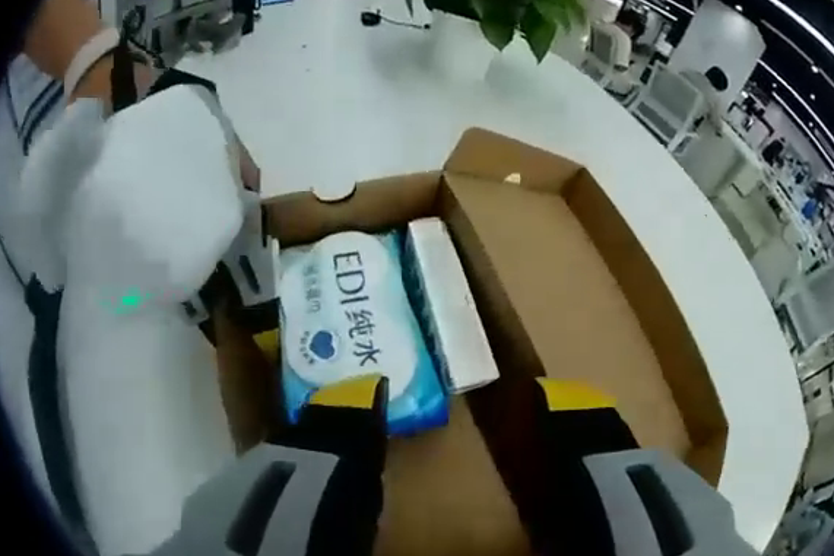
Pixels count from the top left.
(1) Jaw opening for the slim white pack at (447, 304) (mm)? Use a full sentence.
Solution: Side to side, the width of the slim white pack at (447, 304) is about 32 mm.
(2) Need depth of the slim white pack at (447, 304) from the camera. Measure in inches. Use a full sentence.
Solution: From where the picture was taken, the slim white pack at (447, 304) is about 7.0 in away.
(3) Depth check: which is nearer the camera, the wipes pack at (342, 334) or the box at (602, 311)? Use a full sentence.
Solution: For the wipes pack at (342, 334) versus the box at (602, 311), closer to the camera is the wipes pack.
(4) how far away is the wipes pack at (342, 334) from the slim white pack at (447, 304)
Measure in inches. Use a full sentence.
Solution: The distance from the slim white pack at (447, 304) to the wipes pack at (342, 334) is 2.5 in.
